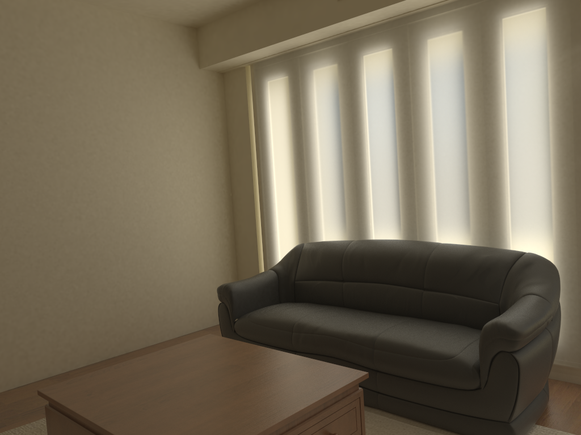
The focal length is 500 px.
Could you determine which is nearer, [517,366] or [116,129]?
[517,366]

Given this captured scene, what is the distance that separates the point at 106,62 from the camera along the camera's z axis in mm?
4311

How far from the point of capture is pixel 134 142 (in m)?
4.50

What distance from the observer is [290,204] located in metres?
4.74

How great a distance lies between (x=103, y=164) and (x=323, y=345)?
245 centimetres

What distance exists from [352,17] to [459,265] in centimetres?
198

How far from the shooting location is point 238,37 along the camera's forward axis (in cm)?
461

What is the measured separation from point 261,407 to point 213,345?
92 cm

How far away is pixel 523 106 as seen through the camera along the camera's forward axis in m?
3.26

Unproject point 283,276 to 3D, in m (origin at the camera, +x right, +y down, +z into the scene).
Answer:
(-0.06, 0.50, 4.24)

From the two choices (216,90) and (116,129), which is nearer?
(116,129)

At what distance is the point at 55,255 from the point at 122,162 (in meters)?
0.97

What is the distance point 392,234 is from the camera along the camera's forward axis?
13.2 ft

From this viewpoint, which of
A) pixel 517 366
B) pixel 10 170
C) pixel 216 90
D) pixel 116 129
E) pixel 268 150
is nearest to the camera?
pixel 517 366

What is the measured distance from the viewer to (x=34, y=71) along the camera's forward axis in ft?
12.7

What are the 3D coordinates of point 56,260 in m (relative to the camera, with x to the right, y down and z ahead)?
(-1.86, 0.34, 4.00)

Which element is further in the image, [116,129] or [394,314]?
[116,129]

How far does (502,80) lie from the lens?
3340 mm

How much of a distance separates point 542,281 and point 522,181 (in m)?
0.71

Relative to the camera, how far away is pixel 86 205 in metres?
4.18

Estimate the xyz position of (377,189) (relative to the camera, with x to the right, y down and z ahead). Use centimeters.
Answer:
(70, -23, 408)

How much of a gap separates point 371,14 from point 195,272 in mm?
2863

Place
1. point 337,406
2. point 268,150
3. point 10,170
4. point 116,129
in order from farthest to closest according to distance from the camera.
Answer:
point 268,150 > point 116,129 > point 10,170 > point 337,406
